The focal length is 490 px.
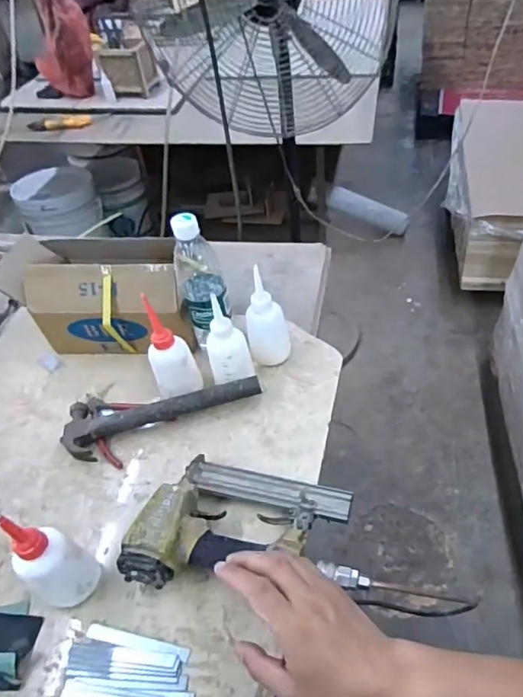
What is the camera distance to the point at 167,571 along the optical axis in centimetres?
52.5

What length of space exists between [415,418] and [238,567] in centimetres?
116.6

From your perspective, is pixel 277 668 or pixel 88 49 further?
pixel 88 49

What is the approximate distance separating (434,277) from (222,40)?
117.8 centimetres

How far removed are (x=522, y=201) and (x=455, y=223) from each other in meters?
0.374

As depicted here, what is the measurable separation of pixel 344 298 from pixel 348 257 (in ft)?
0.800

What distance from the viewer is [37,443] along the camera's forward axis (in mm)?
717

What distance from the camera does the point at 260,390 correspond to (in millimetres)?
702

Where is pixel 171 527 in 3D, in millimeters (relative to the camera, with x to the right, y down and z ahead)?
(-97, 196, 535)

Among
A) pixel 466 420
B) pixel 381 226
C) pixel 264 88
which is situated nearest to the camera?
pixel 264 88

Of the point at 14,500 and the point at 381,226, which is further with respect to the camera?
the point at 381,226

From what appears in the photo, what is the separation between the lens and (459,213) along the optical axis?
167.8cm

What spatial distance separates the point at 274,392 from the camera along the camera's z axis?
2.399 feet

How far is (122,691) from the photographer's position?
486 mm

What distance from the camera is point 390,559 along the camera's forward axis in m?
1.172

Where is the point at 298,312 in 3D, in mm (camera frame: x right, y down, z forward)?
(66, -60, 866)

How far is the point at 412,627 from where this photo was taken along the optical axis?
3.476 ft

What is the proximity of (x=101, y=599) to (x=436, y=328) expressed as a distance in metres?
1.489

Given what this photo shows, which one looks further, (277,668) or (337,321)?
(337,321)

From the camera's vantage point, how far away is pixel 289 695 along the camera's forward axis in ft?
1.210

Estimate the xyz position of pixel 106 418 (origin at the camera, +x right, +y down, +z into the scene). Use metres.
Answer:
(-0.212, 0.100, 0.707)

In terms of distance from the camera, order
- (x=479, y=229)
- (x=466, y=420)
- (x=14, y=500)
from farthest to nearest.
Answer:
(x=479, y=229) > (x=466, y=420) > (x=14, y=500)

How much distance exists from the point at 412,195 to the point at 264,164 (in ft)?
2.497
